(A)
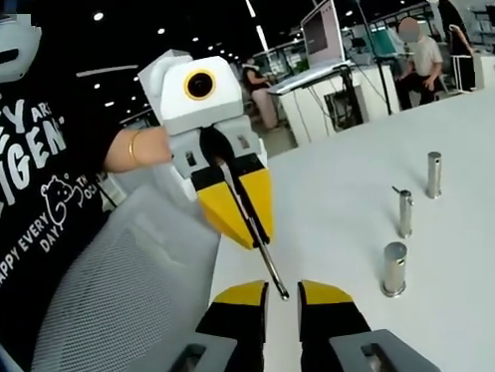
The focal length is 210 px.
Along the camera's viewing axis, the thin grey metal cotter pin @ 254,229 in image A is 125 millimeters out.
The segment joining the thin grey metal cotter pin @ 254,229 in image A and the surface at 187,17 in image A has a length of 4486 millimeters.
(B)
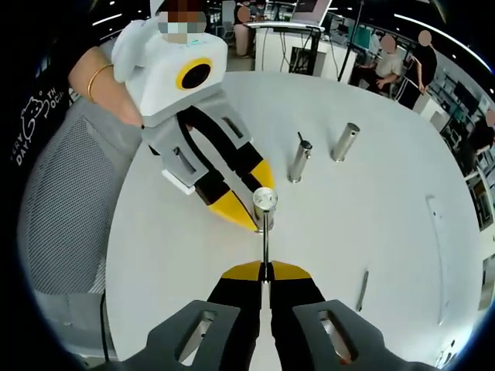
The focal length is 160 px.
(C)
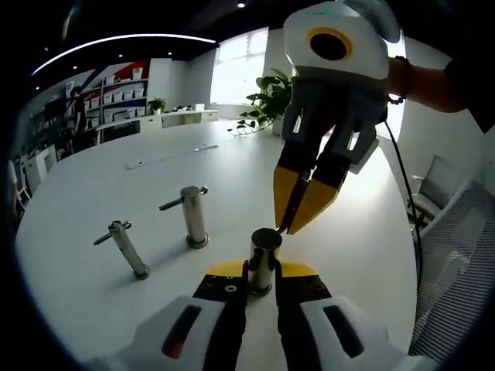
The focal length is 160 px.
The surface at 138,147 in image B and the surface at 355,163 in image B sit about 395 millimeters from each other.
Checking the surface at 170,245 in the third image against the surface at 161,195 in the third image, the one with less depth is the surface at 170,245 in the third image.
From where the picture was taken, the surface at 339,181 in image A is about 355 millimeters away.
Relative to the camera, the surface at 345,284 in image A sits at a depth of 191 millimeters.
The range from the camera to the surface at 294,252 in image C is 171 millimeters.
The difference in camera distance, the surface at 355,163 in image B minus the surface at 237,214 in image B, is 99 millimeters.
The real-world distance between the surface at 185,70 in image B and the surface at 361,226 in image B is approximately 242 millimeters.
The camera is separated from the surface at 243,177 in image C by 329 millimeters.
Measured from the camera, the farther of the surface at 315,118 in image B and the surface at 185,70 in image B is the surface at 315,118 in image B.
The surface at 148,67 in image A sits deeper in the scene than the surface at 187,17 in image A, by 645 millimeters.
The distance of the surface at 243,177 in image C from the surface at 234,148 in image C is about 217 millimeters.
